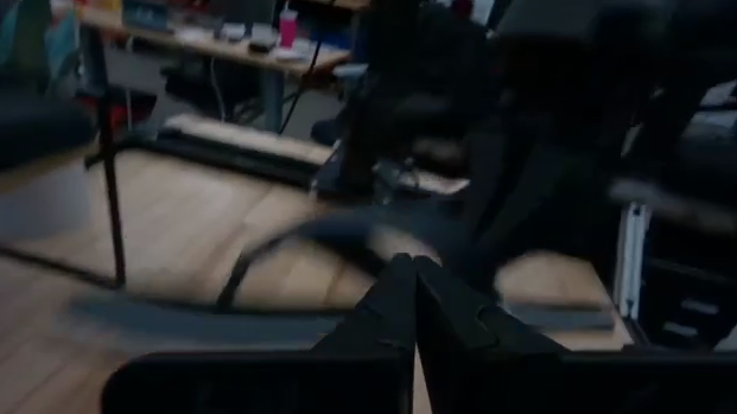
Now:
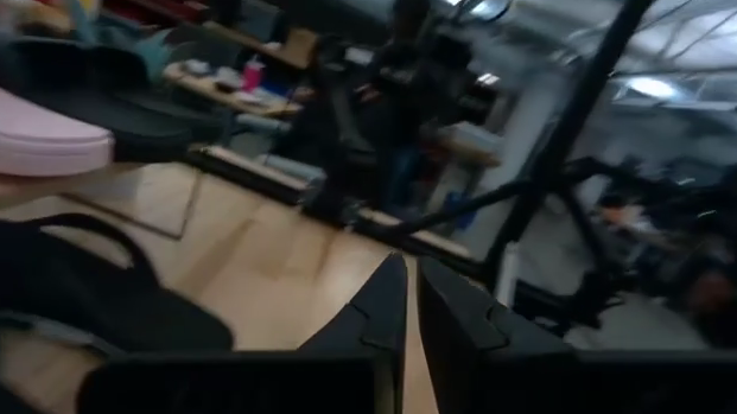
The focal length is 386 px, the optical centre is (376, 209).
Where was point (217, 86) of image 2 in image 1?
[251, 47]
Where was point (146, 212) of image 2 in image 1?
[87, 248]
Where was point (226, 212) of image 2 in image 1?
[208, 222]
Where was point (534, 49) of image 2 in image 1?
out of view
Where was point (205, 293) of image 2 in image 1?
hidden
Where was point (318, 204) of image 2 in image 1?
[342, 182]
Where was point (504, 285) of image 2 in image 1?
[630, 267]
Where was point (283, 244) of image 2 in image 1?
[282, 258]
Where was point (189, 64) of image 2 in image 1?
[225, 30]
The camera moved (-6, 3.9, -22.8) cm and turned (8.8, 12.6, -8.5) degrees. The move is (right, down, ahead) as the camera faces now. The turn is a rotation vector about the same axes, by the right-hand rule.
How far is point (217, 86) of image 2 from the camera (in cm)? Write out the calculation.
Match in image 1: (251, 47)
Lens distortion: small
Without the rotation = (251, 47) rotated by (-8.8, -12.6, 8.5) degrees = (182, 78)
Disparity in x = 182 − 217 = -35 px
Pixels from centre = 182 − 376 = -194 px
Depth = (focal length × move right − pixels from centre × move ahead) / disparity = (386 × (-6) − (-194) × (-22.8)) / (-35) = (-2316 − 4423.2) / (-35) = -6739.2 / (-35) = 192.5 cm
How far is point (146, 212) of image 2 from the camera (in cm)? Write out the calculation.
Match in image 1: (87, 248)
Lens distortion: small
Without the rotation = (87, 248) rotated by (-8.8, -12.6, 8.5) degrees = (-92, 263)
Disparity in x = -92 − 146 = -238 px
Pixels from centre = -92 − 376 = -468 px
Depth = (focal length × move right − pixels from centre × move ahead) / disparity = (386 × (-6) − (-468) × (-22.8)) / (-238) = (-2316 − 10670.4) / (-238) = -12986.4 / (-238) = 54.6 cm
